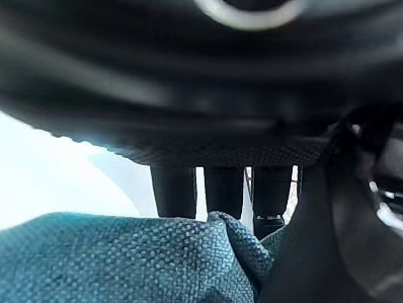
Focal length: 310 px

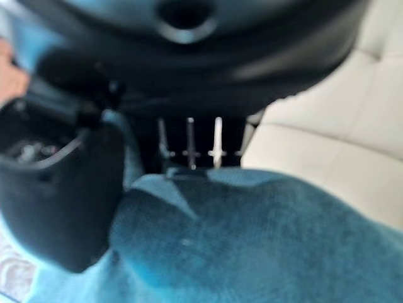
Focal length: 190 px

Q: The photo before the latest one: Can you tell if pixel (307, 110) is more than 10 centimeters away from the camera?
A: nope
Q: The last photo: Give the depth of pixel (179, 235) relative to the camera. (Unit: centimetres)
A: ~7.0 centimeters
